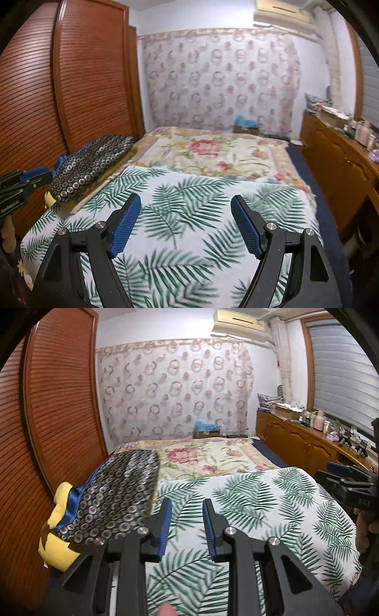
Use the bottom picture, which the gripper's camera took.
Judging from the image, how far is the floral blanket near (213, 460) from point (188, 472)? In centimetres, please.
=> 26.8 cm
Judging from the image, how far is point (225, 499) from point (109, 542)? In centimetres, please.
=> 32.8 cm
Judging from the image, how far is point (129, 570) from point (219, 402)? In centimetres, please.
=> 217.3 cm
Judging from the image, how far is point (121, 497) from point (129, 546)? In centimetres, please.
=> 23.0 cm
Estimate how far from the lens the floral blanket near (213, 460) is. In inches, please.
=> 44.6 in
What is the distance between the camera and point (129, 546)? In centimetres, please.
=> 6.1 cm
